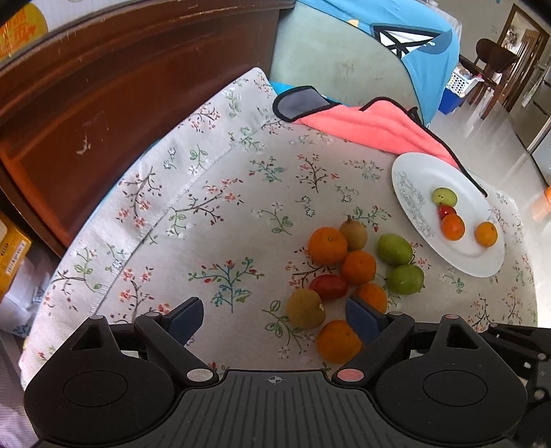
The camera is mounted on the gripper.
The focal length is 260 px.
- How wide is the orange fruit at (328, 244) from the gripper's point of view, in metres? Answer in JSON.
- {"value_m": 0.033}
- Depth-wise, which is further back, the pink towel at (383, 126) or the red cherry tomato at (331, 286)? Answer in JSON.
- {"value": "pink towel"}
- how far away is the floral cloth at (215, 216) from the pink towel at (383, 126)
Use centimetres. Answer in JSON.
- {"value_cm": 27.0}
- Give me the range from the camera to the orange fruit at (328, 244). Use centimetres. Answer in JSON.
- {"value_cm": 20.5}
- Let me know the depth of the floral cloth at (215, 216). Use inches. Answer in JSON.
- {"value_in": 9.1}
